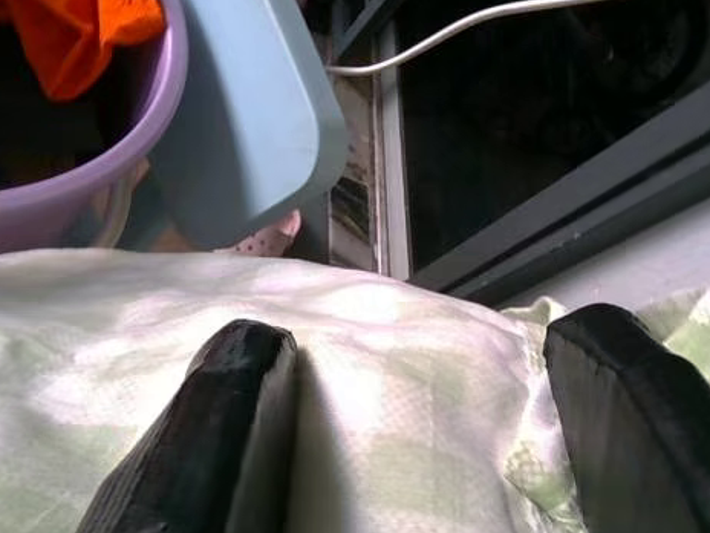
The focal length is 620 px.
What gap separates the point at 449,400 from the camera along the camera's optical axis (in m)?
0.099

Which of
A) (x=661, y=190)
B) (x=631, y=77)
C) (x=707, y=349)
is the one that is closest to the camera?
(x=707, y=349)

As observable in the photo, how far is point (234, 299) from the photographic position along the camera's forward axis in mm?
143

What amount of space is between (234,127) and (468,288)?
44.3cm

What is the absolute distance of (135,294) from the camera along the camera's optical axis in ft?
0.511

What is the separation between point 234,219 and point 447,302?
0.323 metres

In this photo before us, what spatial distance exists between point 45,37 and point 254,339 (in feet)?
1.242

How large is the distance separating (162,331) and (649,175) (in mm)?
565

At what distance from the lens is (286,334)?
0.091 meters

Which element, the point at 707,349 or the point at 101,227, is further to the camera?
the point at 101,227

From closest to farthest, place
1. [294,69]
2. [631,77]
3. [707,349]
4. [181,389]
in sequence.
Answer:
[181,389] → [707,349] → [294,69] → [631,77]

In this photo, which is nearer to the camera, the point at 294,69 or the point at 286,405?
the point at 286,405

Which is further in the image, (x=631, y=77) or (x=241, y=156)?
(x=631, y=77)

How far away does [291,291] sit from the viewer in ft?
0.505

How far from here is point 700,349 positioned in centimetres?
10.8

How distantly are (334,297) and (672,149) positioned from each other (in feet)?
1.691

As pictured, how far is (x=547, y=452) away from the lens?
0.094 m

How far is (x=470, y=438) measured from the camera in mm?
94

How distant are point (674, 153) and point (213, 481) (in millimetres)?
590

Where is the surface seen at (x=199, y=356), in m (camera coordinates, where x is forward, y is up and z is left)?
(0.084, -0.012, 0.021)

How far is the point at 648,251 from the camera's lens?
0.614 m

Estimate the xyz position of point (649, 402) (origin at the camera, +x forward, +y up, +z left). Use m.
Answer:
(0.067, -0.015, -0.033)

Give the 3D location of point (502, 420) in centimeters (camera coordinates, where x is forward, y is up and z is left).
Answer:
(10.1, -2.5, -2.4)
